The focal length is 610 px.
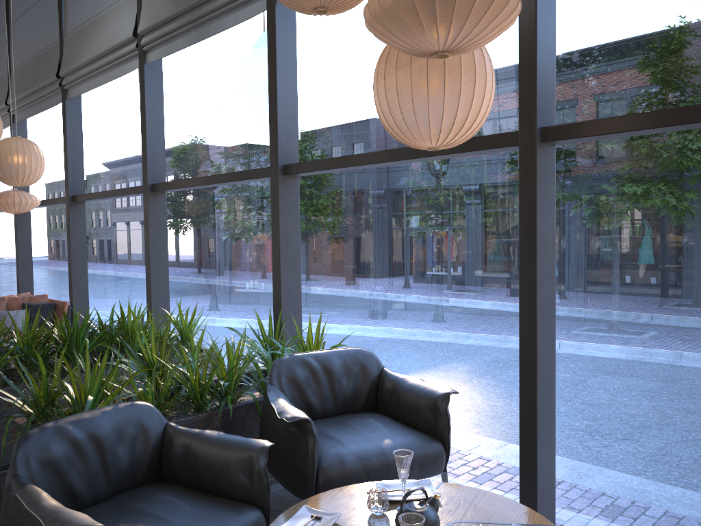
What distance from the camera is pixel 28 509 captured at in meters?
2.12

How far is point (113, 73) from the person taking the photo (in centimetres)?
644

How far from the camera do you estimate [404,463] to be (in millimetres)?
2362

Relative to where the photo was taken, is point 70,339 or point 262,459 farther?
point 70,339

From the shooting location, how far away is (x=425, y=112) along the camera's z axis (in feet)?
7.14

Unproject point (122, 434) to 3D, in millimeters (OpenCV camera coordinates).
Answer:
(-1043, 784, 2774)

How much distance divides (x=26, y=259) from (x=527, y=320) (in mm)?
8215

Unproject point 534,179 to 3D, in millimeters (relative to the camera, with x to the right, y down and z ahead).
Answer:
(917, -418, 3028)

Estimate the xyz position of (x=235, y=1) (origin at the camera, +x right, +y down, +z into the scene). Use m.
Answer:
(-0.90, -2.06, 4.78)

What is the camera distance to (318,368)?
3.57m

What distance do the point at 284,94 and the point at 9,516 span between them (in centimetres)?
322

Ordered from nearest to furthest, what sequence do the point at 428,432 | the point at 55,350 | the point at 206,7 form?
the point at 428,432
the point at 55,350
the point at 206,7

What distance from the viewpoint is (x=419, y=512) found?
214cm

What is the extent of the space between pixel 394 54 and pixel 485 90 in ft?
1.16

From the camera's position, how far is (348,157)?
13.2ft

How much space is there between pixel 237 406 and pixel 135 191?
3.52 meters

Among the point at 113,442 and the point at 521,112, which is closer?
the point at 113,442

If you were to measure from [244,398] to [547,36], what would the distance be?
2.82 m

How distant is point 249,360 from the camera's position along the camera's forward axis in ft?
12.0

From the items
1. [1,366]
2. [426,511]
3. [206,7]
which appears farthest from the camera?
[206,7]

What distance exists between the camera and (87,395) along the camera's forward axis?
301cm

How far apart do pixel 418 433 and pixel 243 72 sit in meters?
3.34

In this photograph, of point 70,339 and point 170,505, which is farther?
point 70,339
